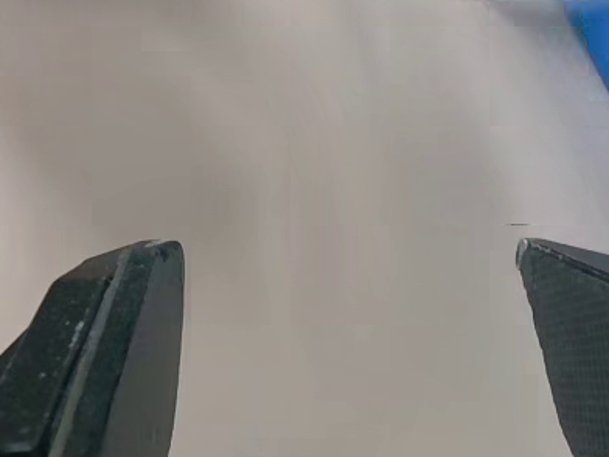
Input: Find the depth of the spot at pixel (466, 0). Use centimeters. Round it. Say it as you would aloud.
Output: Thirty-four centimetres
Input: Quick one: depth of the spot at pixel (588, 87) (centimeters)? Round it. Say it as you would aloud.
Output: Thirty-four centimetres
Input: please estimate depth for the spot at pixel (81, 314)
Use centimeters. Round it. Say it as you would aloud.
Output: Seven centimetres
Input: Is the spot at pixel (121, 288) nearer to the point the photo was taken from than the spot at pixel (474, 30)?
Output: Yes
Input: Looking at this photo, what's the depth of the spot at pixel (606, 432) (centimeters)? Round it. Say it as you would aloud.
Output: Eight centimetres
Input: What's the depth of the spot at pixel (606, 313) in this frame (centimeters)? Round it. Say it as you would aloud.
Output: Eight centimetres
